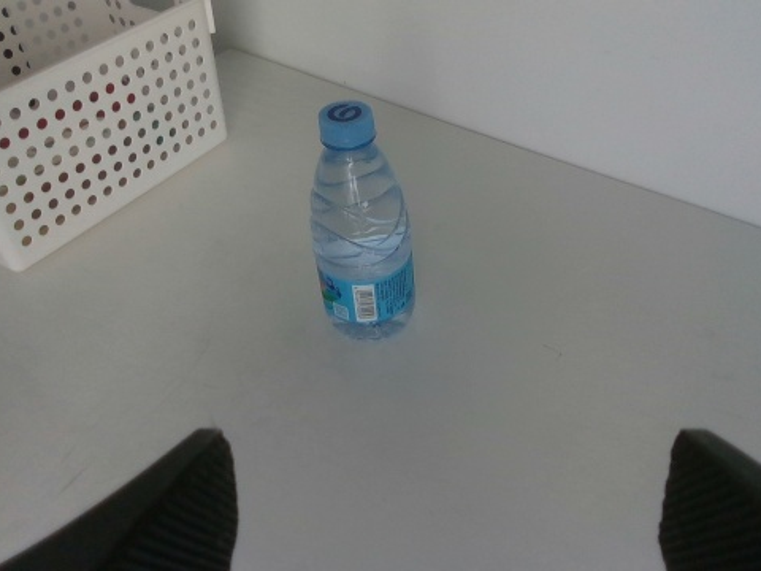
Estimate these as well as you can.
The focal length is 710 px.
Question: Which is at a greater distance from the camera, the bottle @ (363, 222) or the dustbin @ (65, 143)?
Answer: The dustbin

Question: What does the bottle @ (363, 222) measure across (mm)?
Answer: 61 millimetres

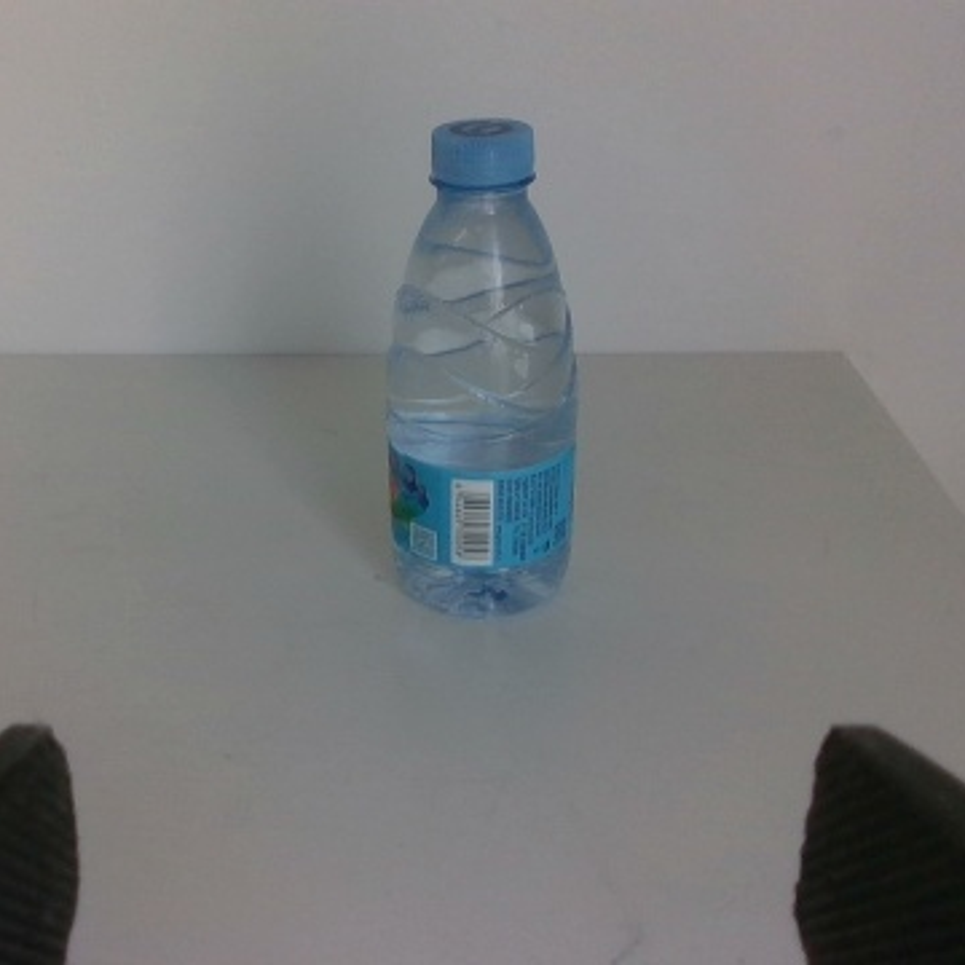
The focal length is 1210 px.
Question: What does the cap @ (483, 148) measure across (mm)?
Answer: 30 millimetres

